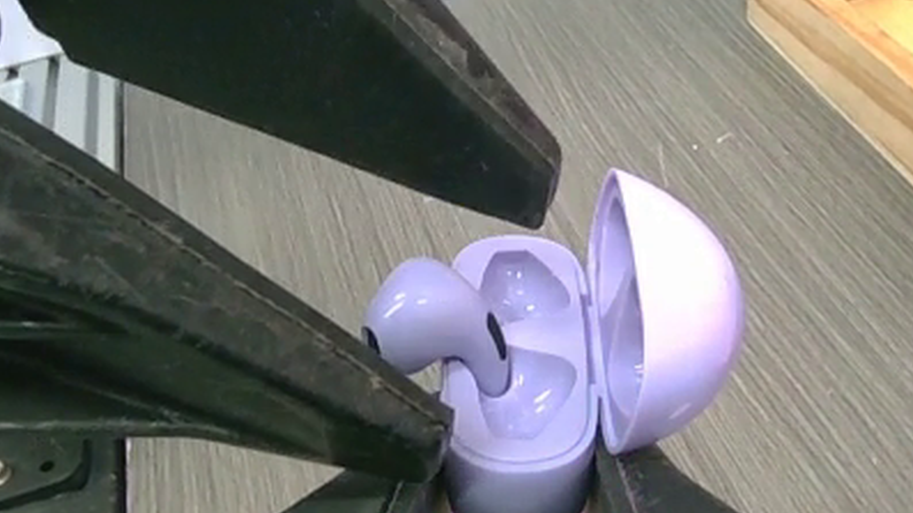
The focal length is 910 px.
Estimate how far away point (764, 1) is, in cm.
54.6
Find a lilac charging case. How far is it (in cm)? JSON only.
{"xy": [622, 343], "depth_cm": 12.1}
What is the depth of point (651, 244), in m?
0.115
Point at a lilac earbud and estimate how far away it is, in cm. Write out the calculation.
Position in the image: (428, 316)
Endpoints: (371, 304), (504, 340)
Size in pixels = √((504 − 371)² + (340 − 304)²) = 138 px
True size ≈ 1.9 cm
Distance = focal length × true size / size in pixels = 910 × 1.9 / 138 = 12.5 cm
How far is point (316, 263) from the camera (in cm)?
47.0
